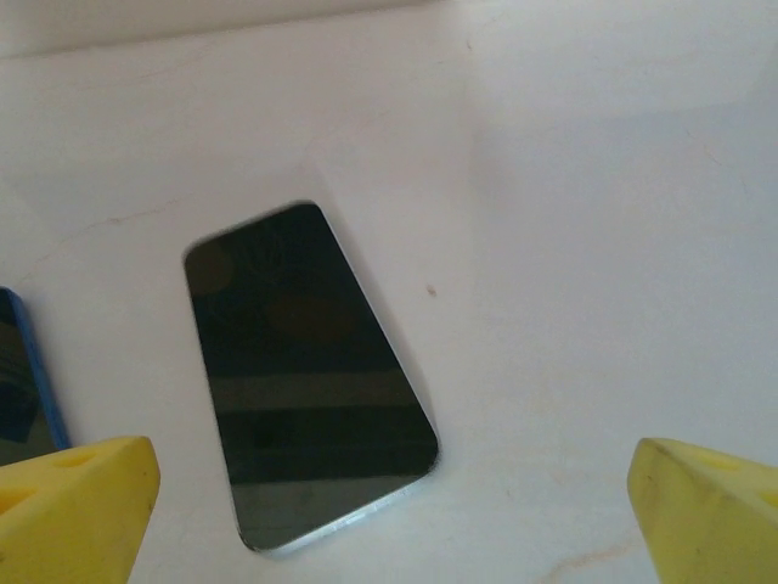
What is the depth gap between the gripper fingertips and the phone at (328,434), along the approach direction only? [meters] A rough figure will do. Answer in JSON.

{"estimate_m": 0.05}

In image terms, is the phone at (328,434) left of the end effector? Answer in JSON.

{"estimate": true}

